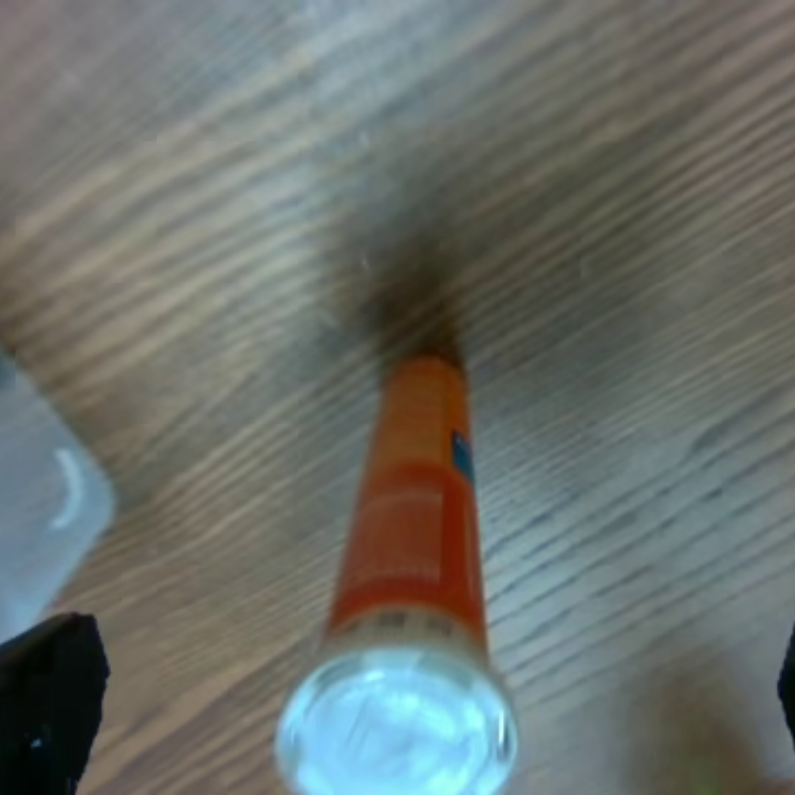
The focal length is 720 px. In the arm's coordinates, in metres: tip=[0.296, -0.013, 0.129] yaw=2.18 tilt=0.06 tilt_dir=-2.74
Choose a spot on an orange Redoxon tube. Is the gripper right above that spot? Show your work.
Orange Redoxon tube: pixel (398, 714)
Spot straight below the gripper: (430, 396)
Error right in the picture ≈ -0.005 m
Error up in the picture ≈ -0.014 m
Picture right, in the arm's axes = (cos(yaw), sin(yaw)) = (cos(2.18), sin(2.18)) = (-0.572, 0.820)
Picture up, in the arm's axes = (-sin(yaw), cos(yaw)) = (-0.820, -0.572)
Move = error right × picture right + error up × picture up = -0.005 × (-0.572, 0.820) + (-0.014) × (-0.820, -0.572) = (0.014, 0.004) m
New position = tip + move = (0.296, -0.013) + (0.014, 0.004) = (0.310, -0.009) m
Distance to move = √(0.014² + 0.004²) = 0.015 m
Lined up (within 0.02 m)? 0.015 < 0.02, so yes
